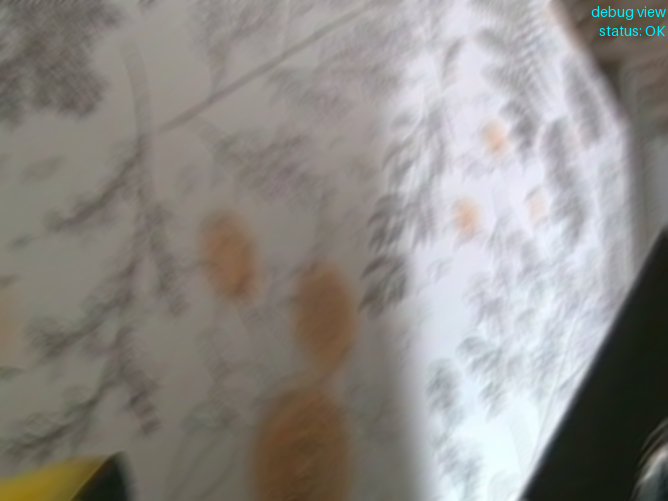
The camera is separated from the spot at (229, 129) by 8in.
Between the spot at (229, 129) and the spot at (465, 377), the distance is 5in.
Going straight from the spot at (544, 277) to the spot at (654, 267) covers 11in.
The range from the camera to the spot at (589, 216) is 17in.
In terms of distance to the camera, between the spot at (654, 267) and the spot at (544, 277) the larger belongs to the spot at (544, 277).
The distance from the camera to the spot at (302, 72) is 9in.
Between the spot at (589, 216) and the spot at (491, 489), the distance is 8in.
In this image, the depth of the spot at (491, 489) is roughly 11in.
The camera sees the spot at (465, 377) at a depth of 11in.
